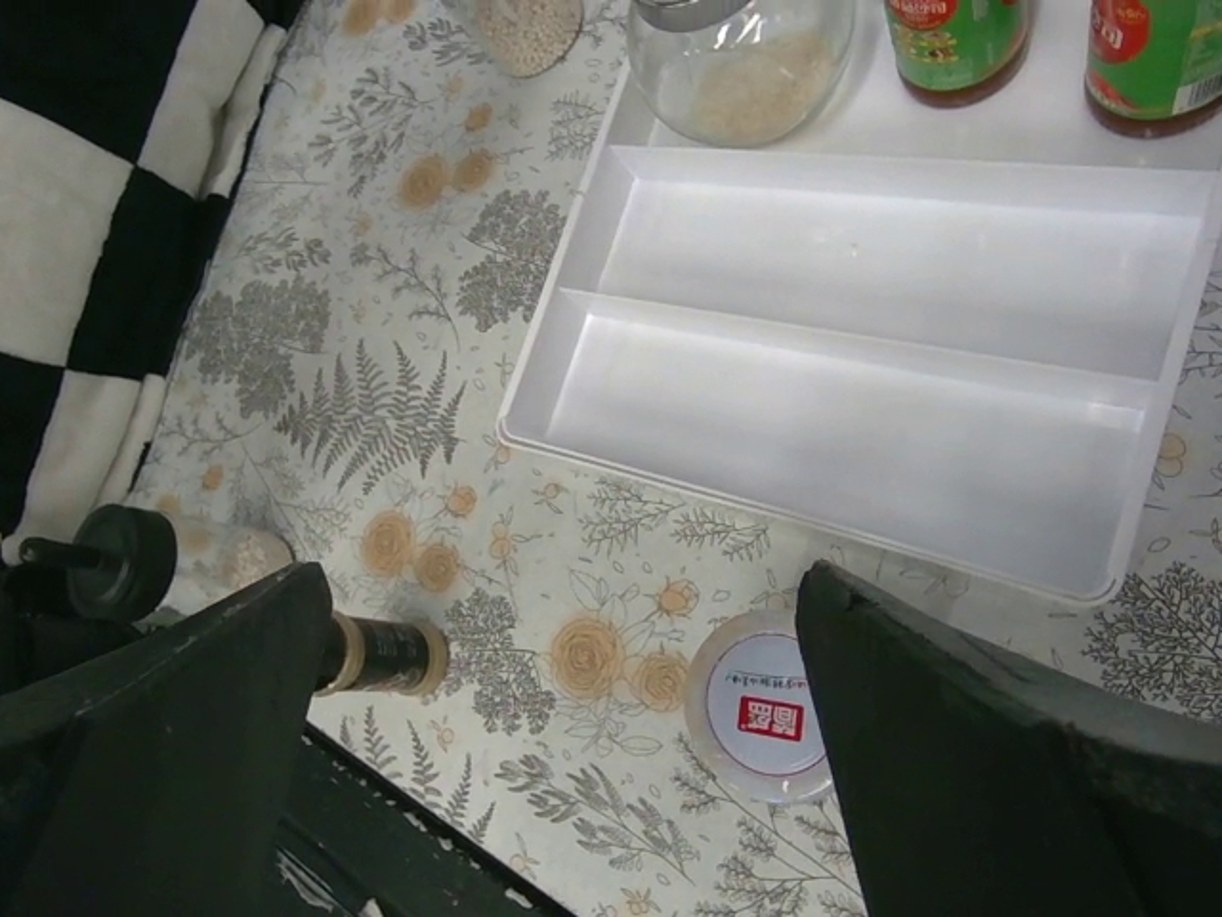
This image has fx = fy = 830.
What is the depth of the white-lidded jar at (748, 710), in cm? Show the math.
Real span ≈ 5.7 cm
Edge pixels: (726, 623), (772, 800)
Apparent span = √((772 - 726)² + (800 - 623)²) = 183 px
Distance = focal length · real span / apparent span = 830 · 5.7 / 183 = 25.9 cm
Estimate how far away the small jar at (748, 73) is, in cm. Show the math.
Real span ≈ 9.6 cm
Edge pixels: (632, 73), (841, 73)
Apparent span = 841 - 632 = 209 px
Distance = focal length · real span / apparent span = 830 · 9.6 / 209 = 38.1 cm
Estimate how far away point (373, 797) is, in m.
0.447
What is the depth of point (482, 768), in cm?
41.9
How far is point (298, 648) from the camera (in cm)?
13.2
